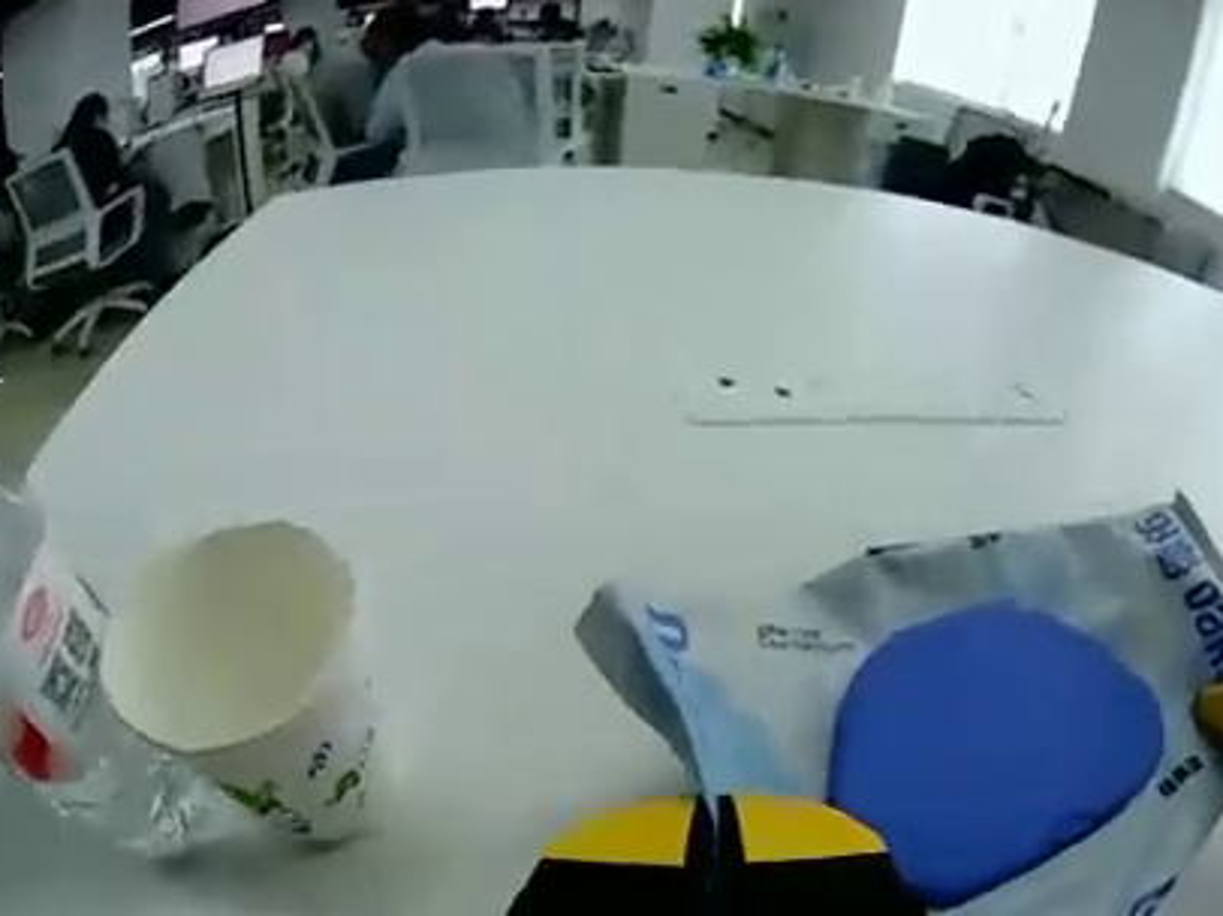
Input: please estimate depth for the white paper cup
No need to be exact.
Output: 12 centimeters
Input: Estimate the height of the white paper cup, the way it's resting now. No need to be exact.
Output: 8 centimeters
